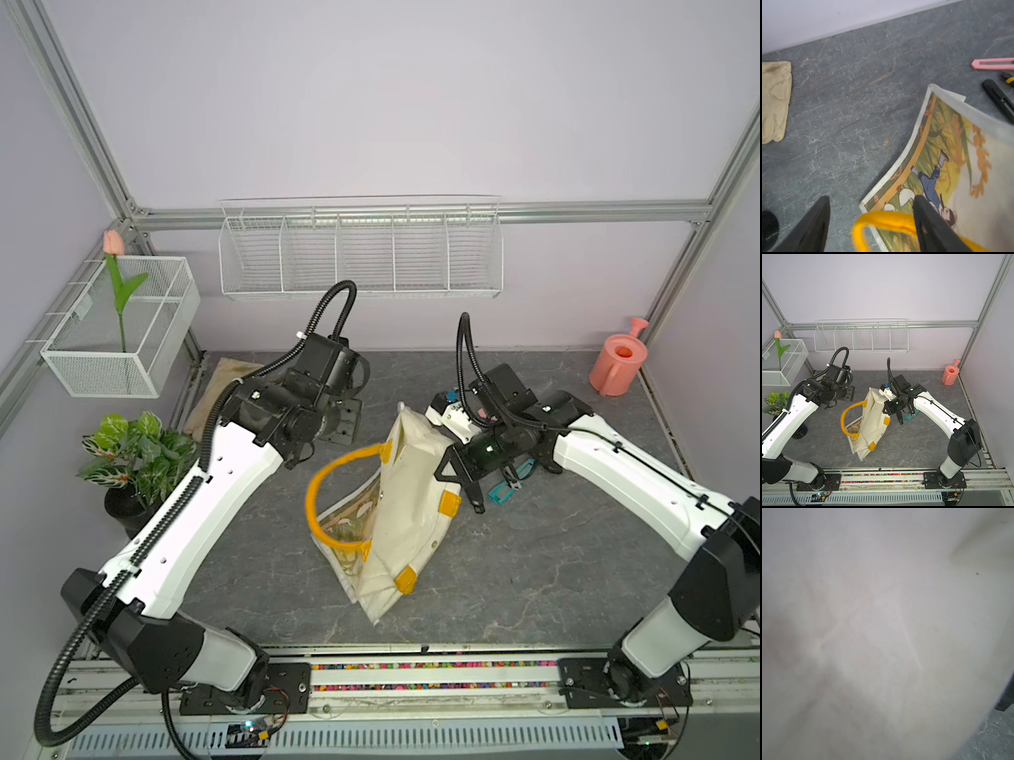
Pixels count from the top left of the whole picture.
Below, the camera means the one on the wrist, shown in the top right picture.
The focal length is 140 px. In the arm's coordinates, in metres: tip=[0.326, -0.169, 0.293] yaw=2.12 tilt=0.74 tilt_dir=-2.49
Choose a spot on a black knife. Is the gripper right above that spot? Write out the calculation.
Black knife: pixel (1006, 105)
Going straight down, the gripper lands at: (878, 175)
Gap right in the image ≈ 0.318 m
Gap up in the image ≈ 0.154 m
Image right, in the arm's axes = (cos(yaw), sin(yaw)) = (cos(2.12), sin(2.12)) = (-0.522, 0.853)
Image up, in the arm's axes = (-sin(yaw), cos(yaw)) = (-0.853, -0.522)
Move = gap right × image right + gap up × image up = 0.318 × (-0.522, 0.853) + 0.154 × (-0.853, -0.522) = (-0.297, 0.191) m
Goal = tip + move = (0.326, -0.169) + (-0.297, 0.191) = (0.029, 0.022) m
Length of the move = √((-0.297)² + 0.191²) = 0.353 m
Lined up (within 0.02 m)? 0.353 ≥ 0.02, so no
